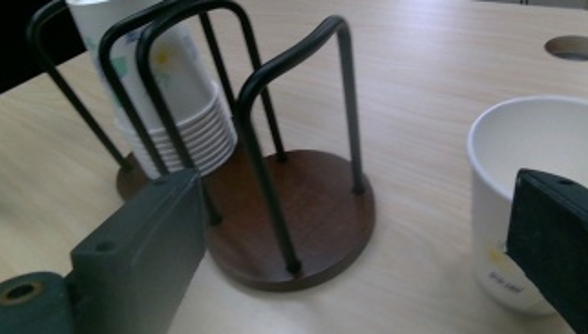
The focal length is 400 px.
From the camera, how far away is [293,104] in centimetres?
35.3

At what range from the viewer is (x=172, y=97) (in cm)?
24.7

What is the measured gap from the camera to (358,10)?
19.00 inches

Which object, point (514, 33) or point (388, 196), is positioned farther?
point (514, 33)

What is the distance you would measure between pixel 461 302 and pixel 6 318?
0.184 m

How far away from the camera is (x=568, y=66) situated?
31.3 cm

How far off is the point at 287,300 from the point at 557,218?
0.519 ft

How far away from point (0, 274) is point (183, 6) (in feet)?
0.699

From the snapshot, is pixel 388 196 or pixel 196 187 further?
pixel 388 196

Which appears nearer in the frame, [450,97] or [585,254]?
[585,254]

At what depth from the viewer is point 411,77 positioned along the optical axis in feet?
1.136

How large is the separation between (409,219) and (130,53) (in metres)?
0.187

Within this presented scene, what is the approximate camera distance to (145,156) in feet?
0.881

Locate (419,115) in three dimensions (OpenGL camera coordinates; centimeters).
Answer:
(9.8, 4.0, -30.5)

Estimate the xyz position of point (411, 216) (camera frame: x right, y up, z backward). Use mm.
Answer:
(71, -30, -235)

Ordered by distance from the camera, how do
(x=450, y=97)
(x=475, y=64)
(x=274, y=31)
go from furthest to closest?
(x=274, y=31)
(x=475, y=64)
(x=450, y=97)

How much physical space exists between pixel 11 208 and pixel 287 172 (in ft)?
0.726

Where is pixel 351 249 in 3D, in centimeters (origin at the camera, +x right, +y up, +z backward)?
(3.1, -4.4, -21.3)

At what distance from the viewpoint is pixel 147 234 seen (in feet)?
0.238

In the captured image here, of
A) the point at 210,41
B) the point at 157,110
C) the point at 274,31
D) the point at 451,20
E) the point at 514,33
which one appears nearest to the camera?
the point at 157,110

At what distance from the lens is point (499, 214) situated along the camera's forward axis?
0.141 m

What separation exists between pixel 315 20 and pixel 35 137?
32.4cm

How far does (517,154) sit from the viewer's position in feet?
0.591
